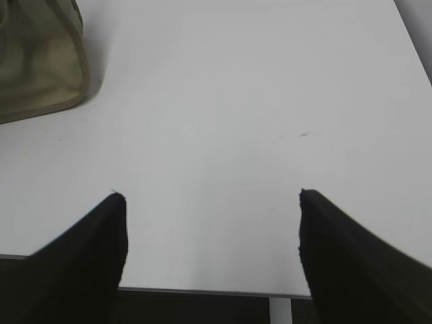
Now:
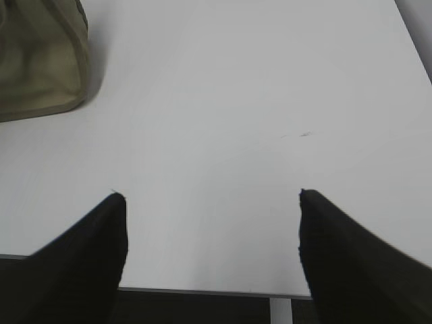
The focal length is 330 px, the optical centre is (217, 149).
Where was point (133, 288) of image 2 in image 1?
[133, 288]
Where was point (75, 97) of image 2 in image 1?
[77, 93]
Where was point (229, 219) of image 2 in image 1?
[229, 218]
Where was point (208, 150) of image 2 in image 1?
[209, 149]
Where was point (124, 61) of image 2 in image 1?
[125, 59]
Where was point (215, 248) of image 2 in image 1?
[216, 247]
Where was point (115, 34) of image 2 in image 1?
[115, 32]
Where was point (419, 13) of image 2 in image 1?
[419, 13]
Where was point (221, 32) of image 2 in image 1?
[222, 30]
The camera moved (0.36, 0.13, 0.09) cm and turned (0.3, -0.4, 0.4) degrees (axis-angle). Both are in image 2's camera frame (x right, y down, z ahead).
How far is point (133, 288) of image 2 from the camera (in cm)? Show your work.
In image 1: (133, 288)
Lens distortion: small
Without the rotation = (133, 288) rotated by (-0.3, 0.4, -0.4) degrees = (136, 290)
Parallax in x = 136 - 133 = 3 px, too small to triangulate
Depth by eye: about 33.3 cm
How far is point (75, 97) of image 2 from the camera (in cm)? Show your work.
In image 1: (77, 93)
Lens distortion: small
Without the rotation = (77, 93) rotated by (-0.3, 0.4, -0.4) degrees = (79, 96)
Parallax in x = 79 - 75 = 4 px, too small to triangulate
Depth by eye: about 45.4 cm
